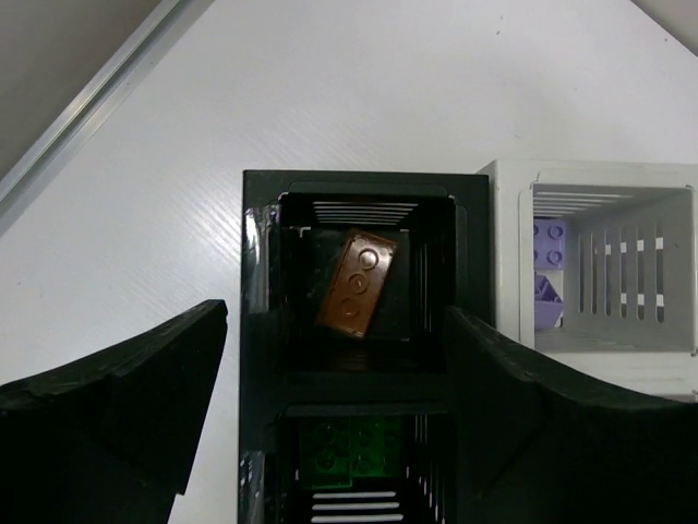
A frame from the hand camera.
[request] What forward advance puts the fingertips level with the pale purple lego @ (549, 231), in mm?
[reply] 109 mm
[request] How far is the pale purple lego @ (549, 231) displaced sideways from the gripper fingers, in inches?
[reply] 5.2 in right
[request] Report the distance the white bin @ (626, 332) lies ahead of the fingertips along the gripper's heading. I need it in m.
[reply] 0.039 m
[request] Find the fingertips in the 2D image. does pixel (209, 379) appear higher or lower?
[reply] lower
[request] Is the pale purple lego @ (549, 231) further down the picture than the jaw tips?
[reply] no
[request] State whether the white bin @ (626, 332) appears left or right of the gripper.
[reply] right
